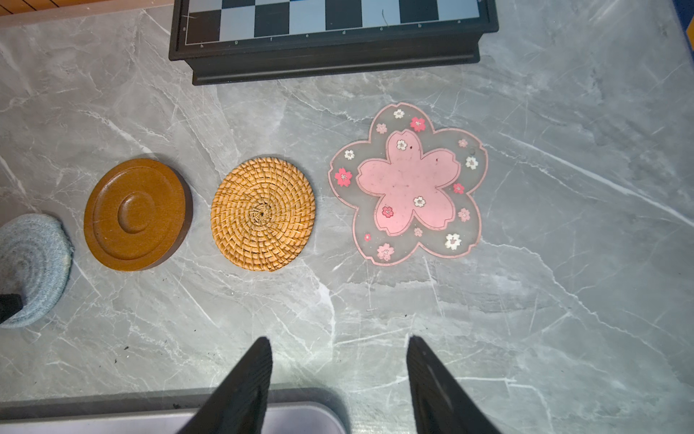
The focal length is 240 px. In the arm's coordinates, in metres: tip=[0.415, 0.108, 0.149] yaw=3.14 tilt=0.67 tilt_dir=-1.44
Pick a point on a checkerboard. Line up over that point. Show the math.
Checkerboard: at (218, 20)
Spot straight below the gripper: (350, 297)
Offset right in the picture ≈ -0.129 m
Offset up in the picture ≈ 0.256 m
Picture right, in the arm's axes = (cos(yaw), sin(yaw)) = (cos(3.14), sin(3.14)) = (-1.000, 0.002)
Picture up, in the arm's axes = (-sin(yaw), cos(yaw)) = (-0.002, -1.000)
Move = offset right * picture right + offset up * picture up = -0.129 * (-1.000, 0.002) + 0.256 * (-0.002, -1.000) = (0.128, -0.256) m
Goal = tip + move = (0.415, 0.108) + (0.128, -0.256) = (0.543, -0.148) m
Distance to move = sqrt(0.128^2 + (-0.256)^2) = 0.286 m
Lined up already (within 0.02 m)? 0.286 >= 0.02, so no
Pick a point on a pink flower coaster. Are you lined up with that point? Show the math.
Pink flower coaster: at (415, 170)
Spot straight below the gripper: (350, 297)
Offset right in the picture ≈ 0.066 m
Offset up in the picture ≈ 0.112 m
Picture right, in the arm's axes = (cos(yaw), sin(yaw)) = (cos(3.14), sin(3.14)) = (-1.000, 0.002)
Picture up, in the arm's axes = (-sin(yaw), cos(yaw)) = (-0.002, -1.000)
Move = offset right * picture right + offset up * picture up = 0.066 * (-1.000, 0.002) + 0.112 * (-0.002, -1.000) = (-0.066, -0.112) m
Goal = tip + move = (0.415, 0.108) + (-0.066, -0.112) = (0.349, -0.004) m
Distance to move = sqrt((-0.066)^2 + (-0.112)^2) = 0.130 m
Lined up (within 0.02 m)? 0.130 >= 0.02, so no
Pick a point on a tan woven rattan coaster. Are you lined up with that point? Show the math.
Tan woven rattan coaster: at (264, 204)
Spot straight below the gripper: (350, 297)
Offset right in the picture ≈ -0.085 m
Offset up in the picture ≈ 0.084 m
Picture right, in the arm's axes = (cos(yaw), sin(yaw)) = (cos(3.14), sin(3.14)) = (-1.000, 0.002)
Picture up, in the arm's axes = (-sin(yaw), cos(yaw)) = (-0.002, -1.000)
Move = offset right * picture right + offset up * picture up = -0.085 * (-1.000, 0.002) + 0.084 * (-0.002, -1.000) = (0.085, -0.084) m
Goal = tip + move = (0.415, 0.108) + (0.085, -0.084) = (0.500, 0.024) m
Distance to move = sqrt(0.085^2 + (-0.084)^2) = 0.120 m
Lined up (within 0.02 m)? 0.120 >= 0.02, so no
